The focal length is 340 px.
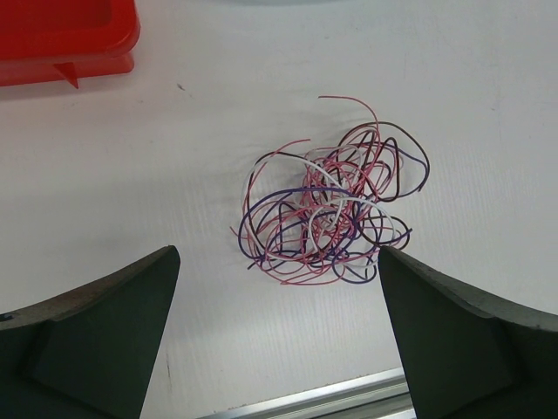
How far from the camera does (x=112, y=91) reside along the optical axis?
273 millimetres

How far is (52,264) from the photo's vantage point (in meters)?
0.268

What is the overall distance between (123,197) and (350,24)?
0.821ft

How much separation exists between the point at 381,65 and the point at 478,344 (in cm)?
29.1

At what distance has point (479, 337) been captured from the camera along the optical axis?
0.072 meters

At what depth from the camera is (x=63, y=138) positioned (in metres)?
0.268

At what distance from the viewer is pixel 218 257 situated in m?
0.286

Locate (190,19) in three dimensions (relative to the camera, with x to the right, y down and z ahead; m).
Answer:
(-0.065, -0.167, 0.281)

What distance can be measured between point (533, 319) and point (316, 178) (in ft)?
0.753

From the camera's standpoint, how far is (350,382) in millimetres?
305

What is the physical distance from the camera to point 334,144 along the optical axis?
0.298 metres

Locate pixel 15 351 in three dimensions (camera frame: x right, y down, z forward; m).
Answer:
(-0.045, 0.023, 0.060)

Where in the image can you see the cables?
(336, 209)

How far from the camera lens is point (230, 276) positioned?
0.288 metres

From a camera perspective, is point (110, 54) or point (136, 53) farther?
point (136, 53)

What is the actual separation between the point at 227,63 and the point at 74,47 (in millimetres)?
123

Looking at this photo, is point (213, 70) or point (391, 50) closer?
point (213, 70)

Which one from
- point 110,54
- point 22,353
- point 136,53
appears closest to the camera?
point 22,353
